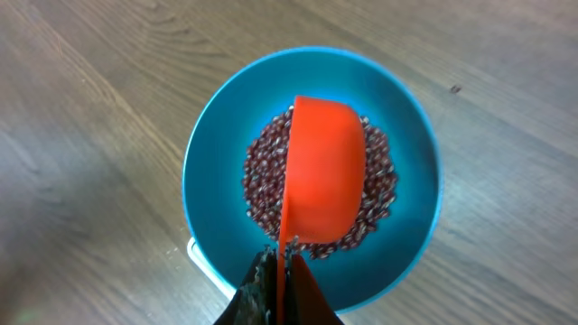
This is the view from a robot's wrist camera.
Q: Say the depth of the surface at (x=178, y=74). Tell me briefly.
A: That's 35.0 centimetres.
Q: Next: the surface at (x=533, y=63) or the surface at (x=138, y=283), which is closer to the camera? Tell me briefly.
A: The surface at (x=533, y=63), by the look of it.
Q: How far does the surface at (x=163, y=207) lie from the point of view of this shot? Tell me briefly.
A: Somewhere near 33.4 centimetres.
